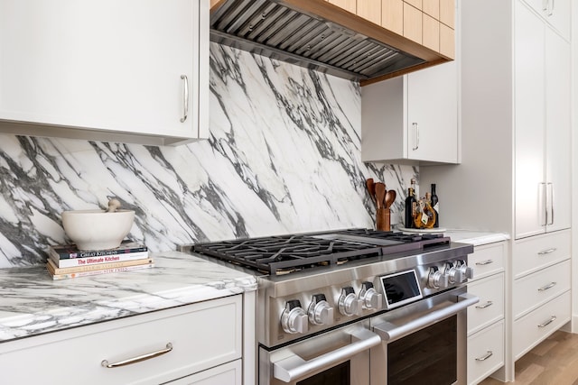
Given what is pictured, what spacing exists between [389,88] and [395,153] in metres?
0.39

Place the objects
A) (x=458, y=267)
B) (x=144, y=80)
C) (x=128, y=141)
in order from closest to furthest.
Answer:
(x=144, y=80), (x=128, y=141), (x=458, y=267)

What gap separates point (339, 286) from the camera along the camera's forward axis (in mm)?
1197

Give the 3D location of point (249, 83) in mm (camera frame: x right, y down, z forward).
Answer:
(-190, -530, 1806)

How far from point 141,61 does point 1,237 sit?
72 cm

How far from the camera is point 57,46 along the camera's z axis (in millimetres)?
1019

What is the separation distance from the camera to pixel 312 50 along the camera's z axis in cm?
184

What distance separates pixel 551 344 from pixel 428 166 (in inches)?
64.2

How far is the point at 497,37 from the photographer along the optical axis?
90.4 inches

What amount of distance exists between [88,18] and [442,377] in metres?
1.92

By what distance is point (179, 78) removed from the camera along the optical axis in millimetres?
1230

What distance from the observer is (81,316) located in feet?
2.59

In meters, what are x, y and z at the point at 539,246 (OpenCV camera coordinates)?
(1.67, 0.36, 2.48)

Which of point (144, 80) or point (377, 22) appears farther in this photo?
point (377, 22)

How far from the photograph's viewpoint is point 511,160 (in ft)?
7.31

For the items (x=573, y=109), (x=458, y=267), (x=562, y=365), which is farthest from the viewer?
(x=573, y=109)

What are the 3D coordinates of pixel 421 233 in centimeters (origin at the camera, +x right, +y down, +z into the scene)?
(77, 24, 218)

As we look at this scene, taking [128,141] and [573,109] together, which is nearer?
[128,141]

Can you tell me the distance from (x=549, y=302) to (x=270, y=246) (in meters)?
2.29

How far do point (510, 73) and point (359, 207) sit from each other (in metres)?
1.21

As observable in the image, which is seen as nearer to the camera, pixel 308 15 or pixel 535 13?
pixel 308 15

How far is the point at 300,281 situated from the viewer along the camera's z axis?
1067 millimetres

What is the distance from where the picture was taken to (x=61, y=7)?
3.36 ft
